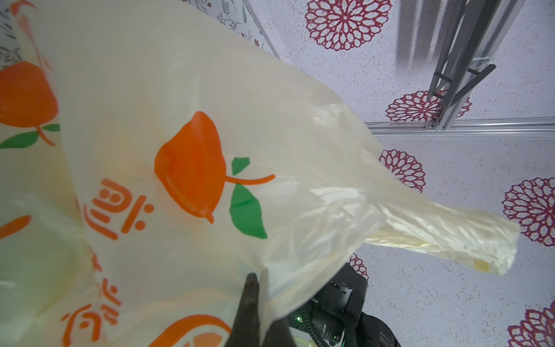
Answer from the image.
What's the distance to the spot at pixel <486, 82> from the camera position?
48cm
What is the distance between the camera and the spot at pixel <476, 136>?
62cm
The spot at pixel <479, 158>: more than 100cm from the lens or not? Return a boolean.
false
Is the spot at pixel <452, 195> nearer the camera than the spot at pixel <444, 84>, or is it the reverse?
the spot at pixel <444, 84>
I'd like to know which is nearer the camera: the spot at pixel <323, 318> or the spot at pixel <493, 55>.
the spot at pixel <323, 318>
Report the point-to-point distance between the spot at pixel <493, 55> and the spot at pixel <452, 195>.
40cm
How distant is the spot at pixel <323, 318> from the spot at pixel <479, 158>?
71cm
